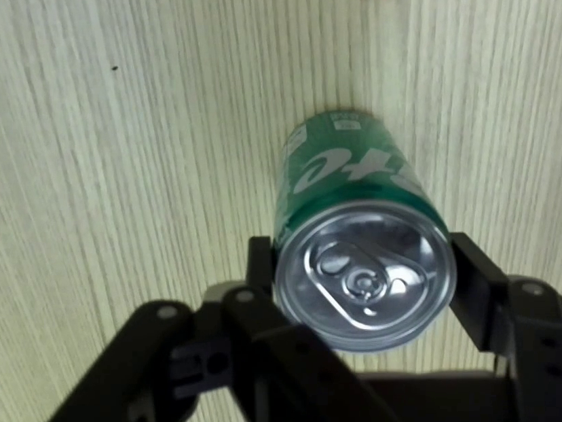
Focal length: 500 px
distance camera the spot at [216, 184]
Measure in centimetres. 24.8 centimetres
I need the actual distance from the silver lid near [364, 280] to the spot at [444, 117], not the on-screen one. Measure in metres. 0.120 metres
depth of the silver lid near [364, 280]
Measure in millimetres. 147 millimetres
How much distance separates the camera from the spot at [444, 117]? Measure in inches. 9.2 inches
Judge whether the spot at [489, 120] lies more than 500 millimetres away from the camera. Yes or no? No
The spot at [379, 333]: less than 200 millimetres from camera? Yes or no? Yes
